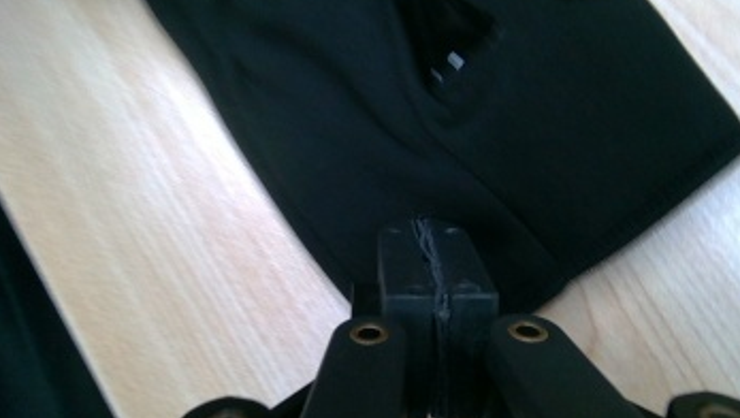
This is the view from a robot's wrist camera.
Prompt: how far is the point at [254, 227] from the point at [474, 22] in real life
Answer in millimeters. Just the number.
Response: 76

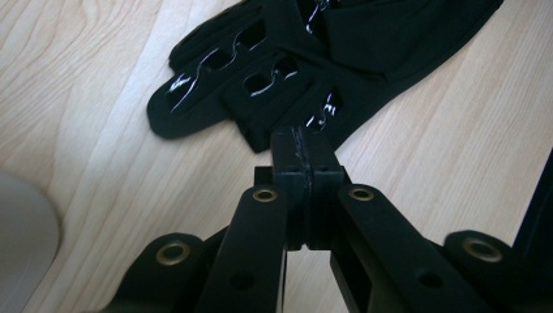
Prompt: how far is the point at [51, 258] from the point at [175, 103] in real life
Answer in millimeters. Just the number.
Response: 92

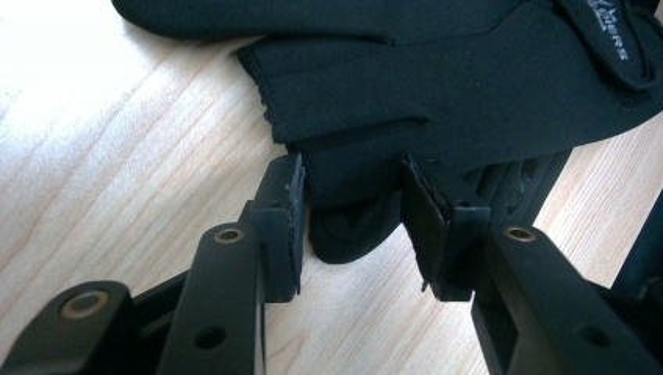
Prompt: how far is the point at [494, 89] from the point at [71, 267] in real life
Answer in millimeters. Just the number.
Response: 147

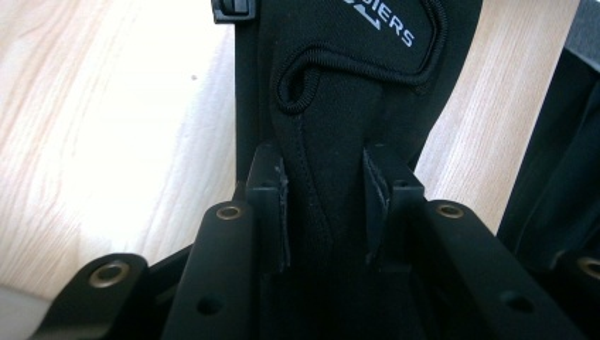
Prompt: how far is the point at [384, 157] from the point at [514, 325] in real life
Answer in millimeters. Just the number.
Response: 56

